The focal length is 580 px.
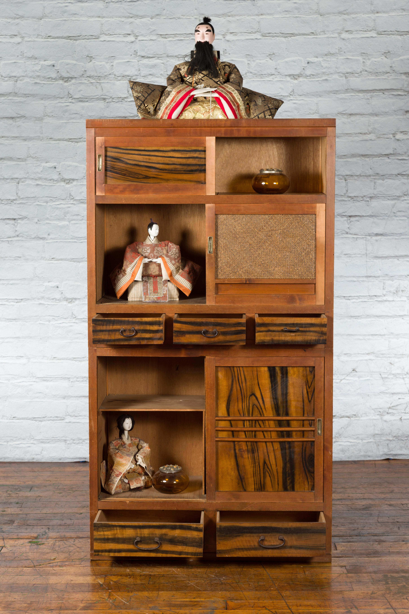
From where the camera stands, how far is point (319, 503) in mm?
2234

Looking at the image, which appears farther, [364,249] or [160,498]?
[364,249]

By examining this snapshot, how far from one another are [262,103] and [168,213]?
612 millimetres

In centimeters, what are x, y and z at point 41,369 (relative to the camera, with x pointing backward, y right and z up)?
(-323, -91, -34)

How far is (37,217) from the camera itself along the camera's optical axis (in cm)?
316

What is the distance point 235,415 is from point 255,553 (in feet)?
1.69

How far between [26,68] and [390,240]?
217cm

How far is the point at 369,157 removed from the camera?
123 inches

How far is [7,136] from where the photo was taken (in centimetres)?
314

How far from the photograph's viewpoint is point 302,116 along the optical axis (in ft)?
10.2

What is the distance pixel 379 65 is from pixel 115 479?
2473 mm

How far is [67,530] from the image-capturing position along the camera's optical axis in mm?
2484

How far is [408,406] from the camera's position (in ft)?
10.7

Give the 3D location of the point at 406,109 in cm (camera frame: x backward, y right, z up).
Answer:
(-312, 108, 106)

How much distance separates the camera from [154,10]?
10.1 feet

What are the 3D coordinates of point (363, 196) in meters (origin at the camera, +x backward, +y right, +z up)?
(-3.15, 0.86, 0.60)

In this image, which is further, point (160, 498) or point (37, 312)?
point (37, 312)

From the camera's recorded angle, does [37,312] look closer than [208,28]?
No

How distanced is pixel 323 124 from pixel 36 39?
1.79 meters

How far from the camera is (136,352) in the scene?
2250mm

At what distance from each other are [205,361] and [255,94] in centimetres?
109
